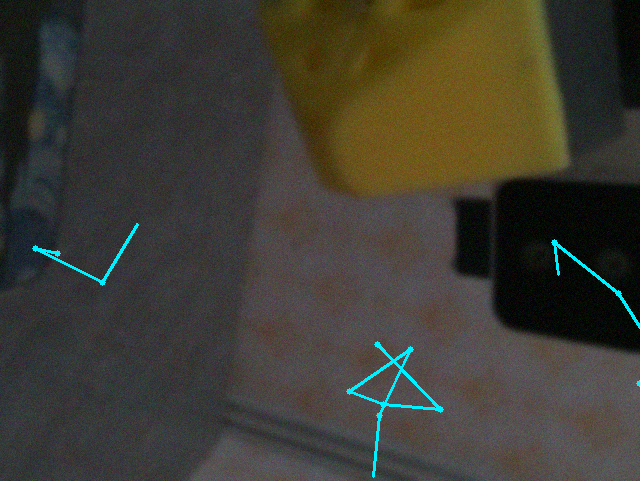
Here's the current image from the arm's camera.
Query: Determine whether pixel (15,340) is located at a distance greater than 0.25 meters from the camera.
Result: Yes
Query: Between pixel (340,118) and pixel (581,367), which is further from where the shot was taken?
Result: Pixel (581,367)
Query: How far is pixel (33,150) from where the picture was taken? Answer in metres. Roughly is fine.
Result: 0.24 meters
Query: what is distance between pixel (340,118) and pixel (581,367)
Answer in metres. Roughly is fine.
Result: 0.75 meters
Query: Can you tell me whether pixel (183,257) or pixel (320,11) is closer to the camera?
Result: Pixel (320,11)
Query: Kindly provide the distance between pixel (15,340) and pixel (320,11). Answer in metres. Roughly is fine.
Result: 0.33 meters
